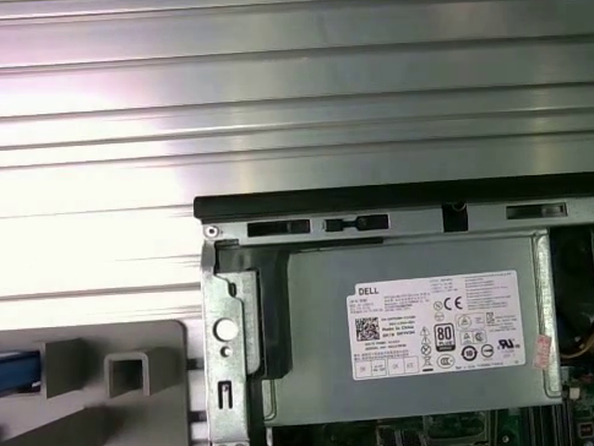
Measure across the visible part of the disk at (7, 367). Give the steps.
Physical span ≈ 2.6 cm
Edge pixels: (6, 353), (11, 393)
Span in the image = √((11 - 6)² + (393 - 353)²) = 40 px
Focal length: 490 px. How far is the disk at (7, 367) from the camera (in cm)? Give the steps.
Depth = focal length · physical span / span in the image = 490 · 2.6 / 40 = 31.9 cm
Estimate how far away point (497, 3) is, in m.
0.386
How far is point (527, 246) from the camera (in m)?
0.218
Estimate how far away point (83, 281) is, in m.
0.368
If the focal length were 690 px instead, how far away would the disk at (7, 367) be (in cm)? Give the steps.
Depth = focal length · physical span / span in the image = 690 · 2.6 / 40 = 44.9 cm
